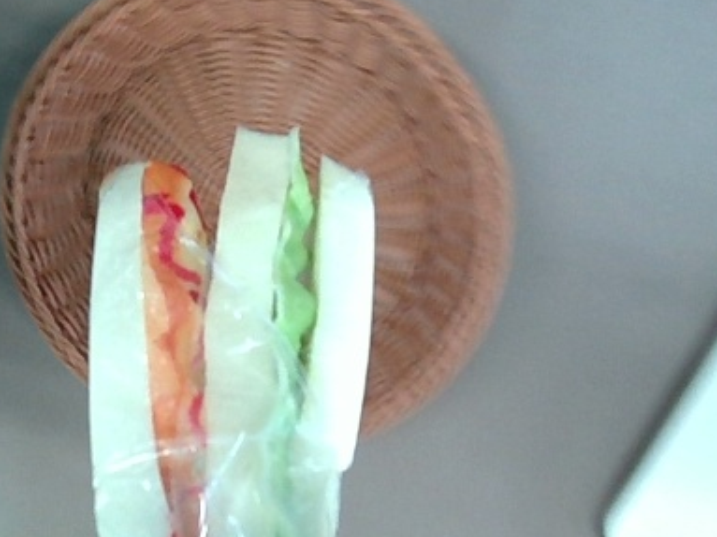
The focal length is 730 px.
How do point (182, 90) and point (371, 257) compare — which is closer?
point (371, 257)

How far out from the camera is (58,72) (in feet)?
1.26

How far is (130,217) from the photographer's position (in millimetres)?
130

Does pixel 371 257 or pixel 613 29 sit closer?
pixel 371 257

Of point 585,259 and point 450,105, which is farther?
point 585,259

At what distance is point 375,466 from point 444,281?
16.6cm

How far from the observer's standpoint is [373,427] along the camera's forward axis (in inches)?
17.73

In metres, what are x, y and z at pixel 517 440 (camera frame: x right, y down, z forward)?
(0.111, 0.121, 0.518)

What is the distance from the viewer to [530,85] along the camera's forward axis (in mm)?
437

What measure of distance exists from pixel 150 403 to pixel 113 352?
0.036 feet

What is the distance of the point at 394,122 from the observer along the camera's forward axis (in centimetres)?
43.1

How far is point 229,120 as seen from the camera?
0.43 meters

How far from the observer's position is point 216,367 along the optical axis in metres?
0.12

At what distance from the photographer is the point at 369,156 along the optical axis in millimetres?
437

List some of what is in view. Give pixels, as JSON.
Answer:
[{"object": "film-wrapped sandwich", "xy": [229, 382]}]

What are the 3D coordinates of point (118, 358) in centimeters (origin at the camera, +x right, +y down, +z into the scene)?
(-3.9, 1.5, 11.6)

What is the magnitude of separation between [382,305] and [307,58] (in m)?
0.16

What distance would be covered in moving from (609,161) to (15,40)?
368mm
